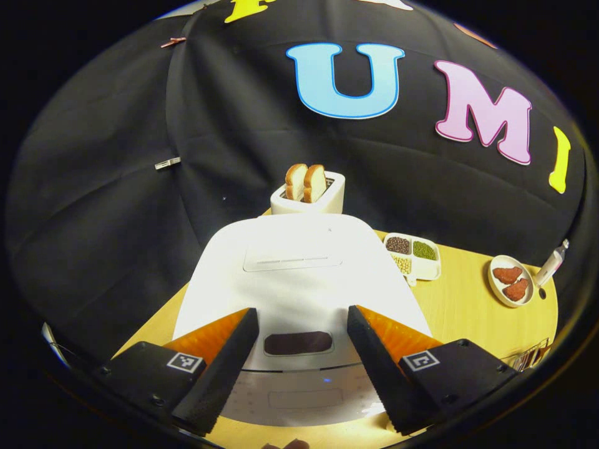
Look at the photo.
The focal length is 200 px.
Operator: Can you tell me which is farther away, the point at (387, 121) or the point at (357, 317)? Reply in plain English.
Robot: The point at (387, 121) is deeper.
Operator: Can you tell me which is farther away, the point at (334, 297) or the point at (399, 206)? Reply in plain English.
Robot: The point at (399, 206) is deeper.
Operator: Can you tell me which is farther away, the point at (291, 126) or the point at (399, 152)? Reply in plain English.
Robot: The point at (291, 126) is deeper.
